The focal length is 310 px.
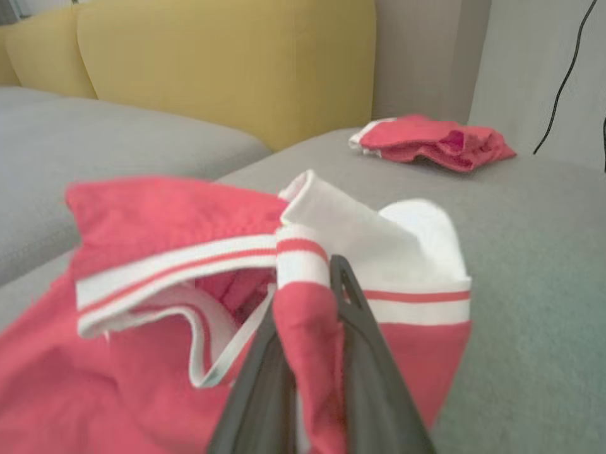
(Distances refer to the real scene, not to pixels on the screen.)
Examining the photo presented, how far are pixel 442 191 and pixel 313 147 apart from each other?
219 millimetres

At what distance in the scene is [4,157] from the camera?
1.905 feet

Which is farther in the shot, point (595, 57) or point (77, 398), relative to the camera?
point (595, 57)

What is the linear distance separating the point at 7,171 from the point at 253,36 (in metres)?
0.496

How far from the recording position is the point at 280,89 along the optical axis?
0.638 m

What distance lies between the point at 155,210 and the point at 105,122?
30.97 inches

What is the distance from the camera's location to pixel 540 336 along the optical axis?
0.174 m

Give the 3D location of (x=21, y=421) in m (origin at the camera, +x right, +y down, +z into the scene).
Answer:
(-0.127, 0.088, 0.134)

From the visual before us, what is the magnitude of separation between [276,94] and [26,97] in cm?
133.2

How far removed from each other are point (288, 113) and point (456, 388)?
612mm

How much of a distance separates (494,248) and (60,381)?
29.2cm

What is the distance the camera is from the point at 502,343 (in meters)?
0.170

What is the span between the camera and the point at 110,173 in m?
0.491

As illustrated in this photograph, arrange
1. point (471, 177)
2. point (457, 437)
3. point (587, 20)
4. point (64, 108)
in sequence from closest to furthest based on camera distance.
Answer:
1. point (457, 437)
2. point (471, 177)
3. point (587, 20)
4. point (64, 108)

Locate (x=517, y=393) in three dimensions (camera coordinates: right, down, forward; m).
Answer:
(0.110, 0.085, 0.147)

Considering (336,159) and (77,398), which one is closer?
(77,398)

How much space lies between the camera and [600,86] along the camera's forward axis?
2.249 feet

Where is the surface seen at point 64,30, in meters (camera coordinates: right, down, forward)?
(-0.935, -0.771, 1.227)

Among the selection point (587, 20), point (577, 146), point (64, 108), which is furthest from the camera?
point (64, 108)

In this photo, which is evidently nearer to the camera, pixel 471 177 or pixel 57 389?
pixel 57 389

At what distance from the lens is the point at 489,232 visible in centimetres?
25.6

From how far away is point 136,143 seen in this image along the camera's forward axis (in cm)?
58.8

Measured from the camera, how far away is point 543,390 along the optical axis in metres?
0.148
